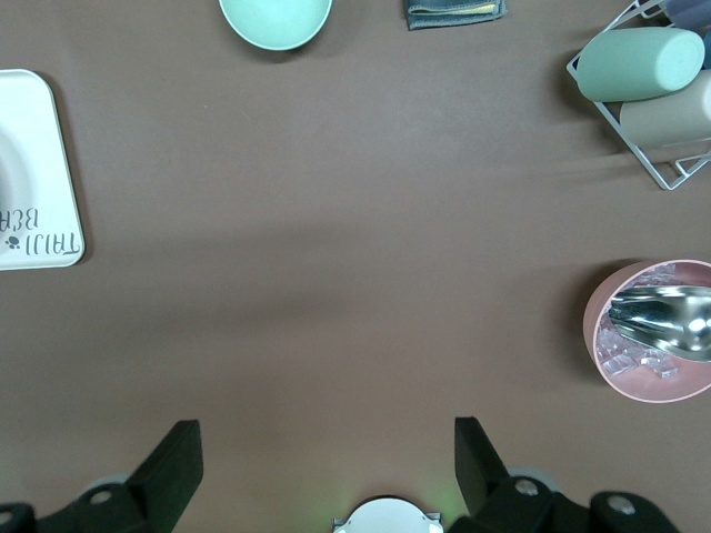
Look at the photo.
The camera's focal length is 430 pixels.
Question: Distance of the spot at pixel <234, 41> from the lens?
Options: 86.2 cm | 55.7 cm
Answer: 55.7 cm

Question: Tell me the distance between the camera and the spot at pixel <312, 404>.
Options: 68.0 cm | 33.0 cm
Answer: 68.0 cm

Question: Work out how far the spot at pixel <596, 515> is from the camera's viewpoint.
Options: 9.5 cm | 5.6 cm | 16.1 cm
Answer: 9.5 cm

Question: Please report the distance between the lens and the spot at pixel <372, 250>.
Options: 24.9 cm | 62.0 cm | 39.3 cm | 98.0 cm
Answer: 62.0 cm

